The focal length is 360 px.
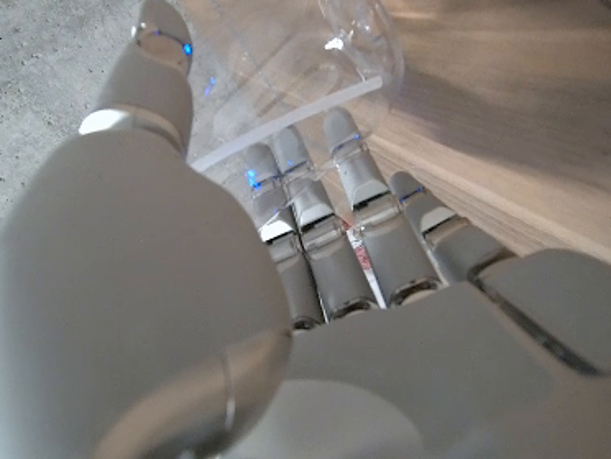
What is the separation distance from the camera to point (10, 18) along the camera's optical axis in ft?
1.55

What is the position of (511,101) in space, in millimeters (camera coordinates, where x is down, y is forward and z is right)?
(-45, 145, 78)

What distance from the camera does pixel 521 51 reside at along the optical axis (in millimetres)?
126

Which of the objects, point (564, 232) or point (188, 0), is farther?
point (188, 0)

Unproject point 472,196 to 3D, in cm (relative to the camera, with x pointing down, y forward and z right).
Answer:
(-1.8, 22.7, 9.9)

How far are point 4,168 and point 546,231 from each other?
698 mm

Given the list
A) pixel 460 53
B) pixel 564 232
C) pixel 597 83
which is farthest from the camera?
pixel 564 232

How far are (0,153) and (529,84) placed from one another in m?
0.68

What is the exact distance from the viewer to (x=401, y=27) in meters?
0.17

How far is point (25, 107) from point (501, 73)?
639 mm

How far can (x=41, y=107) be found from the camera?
53.1 cm

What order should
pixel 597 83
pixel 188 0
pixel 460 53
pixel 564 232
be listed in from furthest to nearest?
pixel 188 0
pixel 564 232
pixel 460 53
pixel 597 83

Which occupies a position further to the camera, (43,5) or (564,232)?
(43,5)

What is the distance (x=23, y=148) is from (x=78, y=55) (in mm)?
162

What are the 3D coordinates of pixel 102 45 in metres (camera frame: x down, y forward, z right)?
(-0.260, 0.535, -0.313)

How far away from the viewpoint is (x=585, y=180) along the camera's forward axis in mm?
145

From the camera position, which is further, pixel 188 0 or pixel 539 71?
pixel 188 0

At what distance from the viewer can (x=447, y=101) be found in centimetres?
17.8

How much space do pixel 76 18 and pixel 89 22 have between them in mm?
17

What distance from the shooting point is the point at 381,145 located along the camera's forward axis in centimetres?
28.7

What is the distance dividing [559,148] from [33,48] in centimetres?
64.1

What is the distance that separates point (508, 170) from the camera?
0.587 feet

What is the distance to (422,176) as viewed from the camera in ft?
0.87
